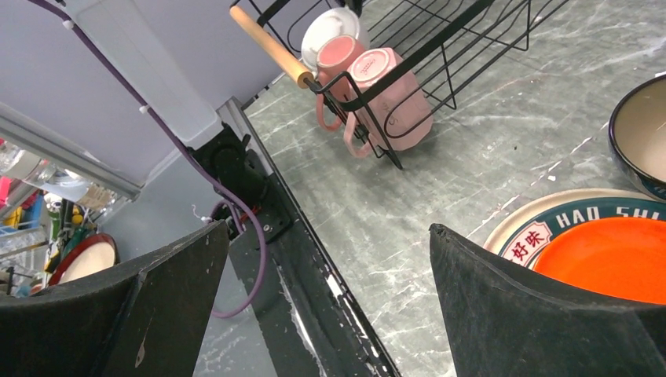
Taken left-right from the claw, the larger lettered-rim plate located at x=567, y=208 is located 21.9 cm to the right.
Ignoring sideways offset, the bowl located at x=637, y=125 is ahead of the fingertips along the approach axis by 16.1 cm.
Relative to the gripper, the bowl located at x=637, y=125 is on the right.
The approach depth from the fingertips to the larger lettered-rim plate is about 10.7 cm.
